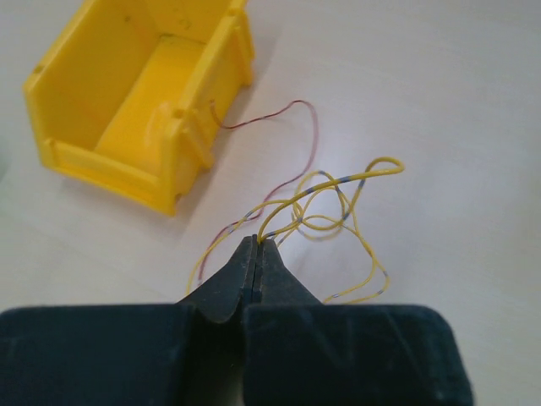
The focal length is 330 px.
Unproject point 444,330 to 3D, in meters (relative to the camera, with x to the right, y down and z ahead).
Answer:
(0.017, 0.012, 0.033)

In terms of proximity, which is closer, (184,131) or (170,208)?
(184,131)

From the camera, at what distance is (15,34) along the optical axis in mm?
341

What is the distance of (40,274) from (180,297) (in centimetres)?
11.6

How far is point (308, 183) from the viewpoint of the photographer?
0.269 metres

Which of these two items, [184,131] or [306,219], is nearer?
[184,131]

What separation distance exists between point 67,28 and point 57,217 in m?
0.146

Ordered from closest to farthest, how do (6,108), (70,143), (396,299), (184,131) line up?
(184,131) → (396,299) → (70,143) → (6,108)

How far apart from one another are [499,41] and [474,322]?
10.04 inches

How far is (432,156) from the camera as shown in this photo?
27.0cm

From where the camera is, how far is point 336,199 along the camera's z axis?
263mm

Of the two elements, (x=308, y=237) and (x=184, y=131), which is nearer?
(x=184, y=131)

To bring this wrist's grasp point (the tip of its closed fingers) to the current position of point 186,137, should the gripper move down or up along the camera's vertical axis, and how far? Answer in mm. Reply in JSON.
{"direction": "up", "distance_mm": 62}

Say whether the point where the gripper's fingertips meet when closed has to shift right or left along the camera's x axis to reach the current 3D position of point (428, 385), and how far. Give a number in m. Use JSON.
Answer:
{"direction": "right", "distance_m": 0.020}

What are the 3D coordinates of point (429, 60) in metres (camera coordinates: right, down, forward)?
(0.144, -0.135, 0.300)

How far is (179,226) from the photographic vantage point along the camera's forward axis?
0.264 metres

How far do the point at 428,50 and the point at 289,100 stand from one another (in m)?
0.139

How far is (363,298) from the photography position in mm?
239

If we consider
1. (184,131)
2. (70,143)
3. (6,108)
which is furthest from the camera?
(6,108)

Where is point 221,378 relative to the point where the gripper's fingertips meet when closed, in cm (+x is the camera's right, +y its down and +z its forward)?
(-0.3, 1.3, -9.3)

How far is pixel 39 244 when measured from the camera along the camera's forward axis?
0.872 feet

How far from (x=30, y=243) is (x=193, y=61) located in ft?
0.698

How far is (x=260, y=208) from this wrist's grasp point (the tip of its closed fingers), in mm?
116

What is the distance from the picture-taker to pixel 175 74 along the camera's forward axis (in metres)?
0.309

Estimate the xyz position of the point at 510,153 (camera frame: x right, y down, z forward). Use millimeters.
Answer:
(194, -44, 267)

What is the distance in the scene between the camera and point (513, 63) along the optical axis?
29.4 centimetres

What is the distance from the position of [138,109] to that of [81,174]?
0.084m
